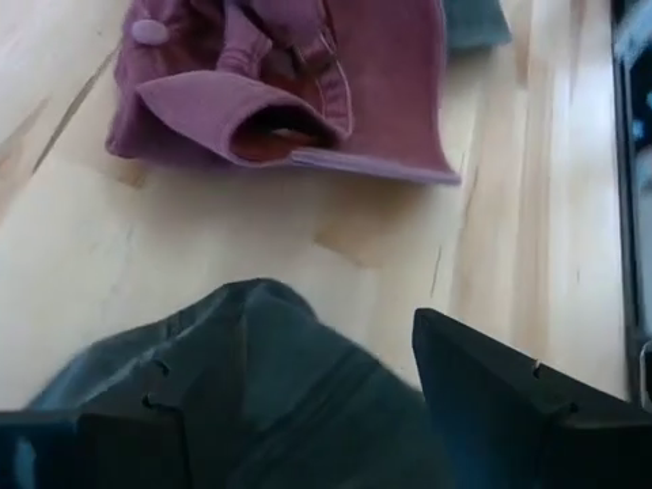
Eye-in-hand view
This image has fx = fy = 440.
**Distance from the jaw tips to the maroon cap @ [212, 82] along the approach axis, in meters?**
approximately 0.079 m

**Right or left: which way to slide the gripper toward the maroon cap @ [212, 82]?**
left

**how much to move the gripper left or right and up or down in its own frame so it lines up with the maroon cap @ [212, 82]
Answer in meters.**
0.042 m left, then 0.058 m up

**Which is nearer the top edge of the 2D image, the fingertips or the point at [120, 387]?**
the fingertips

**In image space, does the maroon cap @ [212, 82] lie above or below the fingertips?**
above

